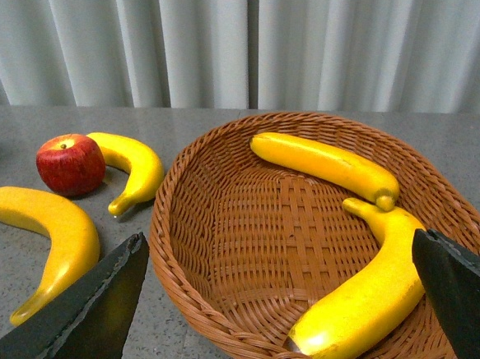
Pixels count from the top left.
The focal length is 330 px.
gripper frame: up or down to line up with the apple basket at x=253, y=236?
down
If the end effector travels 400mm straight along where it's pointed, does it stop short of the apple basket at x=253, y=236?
nope
